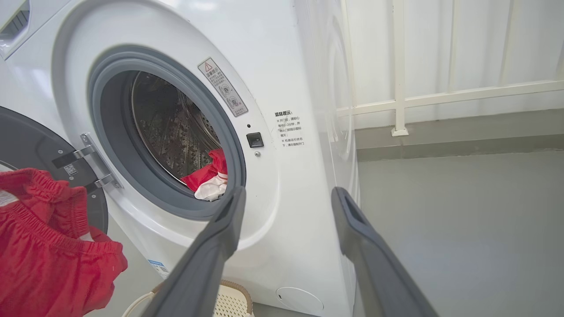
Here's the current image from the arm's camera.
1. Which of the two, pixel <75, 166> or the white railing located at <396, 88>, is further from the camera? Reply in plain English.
Looking at pixel <75, 166> and the white railing located at <396, 88>, the one further back is the white railing located at <396, 88>.
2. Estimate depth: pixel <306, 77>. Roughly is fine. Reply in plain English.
The depth of pixel <306, 77> is 23 centimetres.
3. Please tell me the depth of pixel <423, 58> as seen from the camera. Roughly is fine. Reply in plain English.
The camera is separated from pixel <423, 58> by 85 centimetres.
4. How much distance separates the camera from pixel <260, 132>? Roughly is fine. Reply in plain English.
From where the picture was taken, pixel <260, 132> is about 31 centimetres away.
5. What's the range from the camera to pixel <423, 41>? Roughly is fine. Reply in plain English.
The photo places pixel <423, 41> at a depth of 82 centimetres.
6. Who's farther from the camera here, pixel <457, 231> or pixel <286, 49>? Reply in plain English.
Of pixel <457, 231> and pixel <286, 49>, the camera is farther from pixel <457, 231>.
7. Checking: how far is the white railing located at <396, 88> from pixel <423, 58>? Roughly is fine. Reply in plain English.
Going straight from the white railing located at <396, 88> to pixel <423, 58> covers 14 centimetres.
